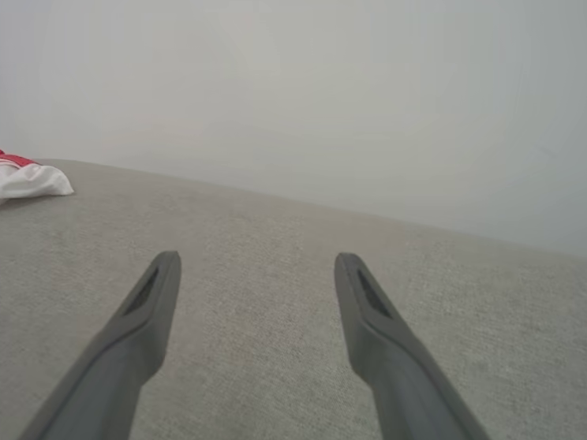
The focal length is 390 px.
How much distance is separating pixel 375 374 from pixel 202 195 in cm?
31.8

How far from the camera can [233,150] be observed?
57.9 centimetres

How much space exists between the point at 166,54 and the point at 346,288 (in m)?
0.542

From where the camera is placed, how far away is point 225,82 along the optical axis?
0.527 metres

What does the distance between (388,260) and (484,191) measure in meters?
0.263

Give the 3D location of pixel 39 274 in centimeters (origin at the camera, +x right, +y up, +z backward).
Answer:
(-18.0, -4.0, -26.3)

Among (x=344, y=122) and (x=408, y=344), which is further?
(x=344, y=122)

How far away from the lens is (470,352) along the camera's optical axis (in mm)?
211

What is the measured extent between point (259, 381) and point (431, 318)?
0.103 meters

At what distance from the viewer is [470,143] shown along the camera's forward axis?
461 millimetres

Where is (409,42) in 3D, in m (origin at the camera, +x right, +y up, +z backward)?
(0.125, 0.193, -0.428)

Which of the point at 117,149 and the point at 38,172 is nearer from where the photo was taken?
the point at 38,172

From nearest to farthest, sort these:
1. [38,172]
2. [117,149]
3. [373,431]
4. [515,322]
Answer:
[373,431]
[515,322]
[38,172]
[117,149]

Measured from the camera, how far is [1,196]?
1.129 ft

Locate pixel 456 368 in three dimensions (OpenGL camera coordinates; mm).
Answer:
(78, -71, -202)

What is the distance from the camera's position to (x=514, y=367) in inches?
8.04

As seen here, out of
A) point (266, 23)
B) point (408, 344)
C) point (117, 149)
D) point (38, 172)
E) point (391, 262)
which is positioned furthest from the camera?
point (117, 149)

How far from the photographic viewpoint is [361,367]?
89mm

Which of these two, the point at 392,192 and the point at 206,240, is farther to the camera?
the point at 392,192

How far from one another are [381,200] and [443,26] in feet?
0.722

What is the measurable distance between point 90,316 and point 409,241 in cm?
22.8

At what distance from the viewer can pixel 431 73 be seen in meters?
0.437

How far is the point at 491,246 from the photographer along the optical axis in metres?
0.312
